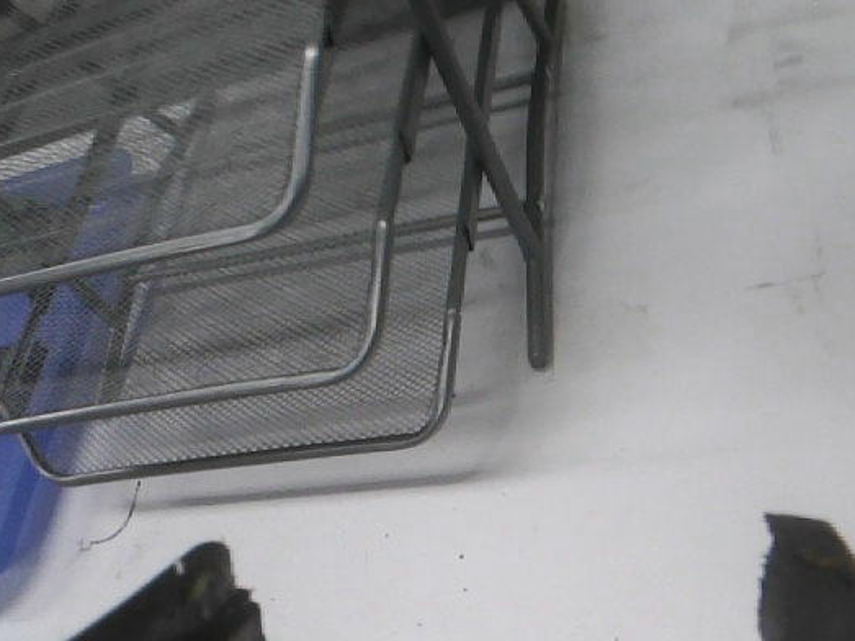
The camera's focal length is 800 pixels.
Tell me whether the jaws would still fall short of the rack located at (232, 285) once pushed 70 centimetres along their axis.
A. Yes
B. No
B

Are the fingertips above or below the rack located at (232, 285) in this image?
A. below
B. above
A

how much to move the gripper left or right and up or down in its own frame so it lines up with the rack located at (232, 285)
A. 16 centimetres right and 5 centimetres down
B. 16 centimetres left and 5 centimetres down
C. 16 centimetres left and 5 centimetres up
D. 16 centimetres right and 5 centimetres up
B

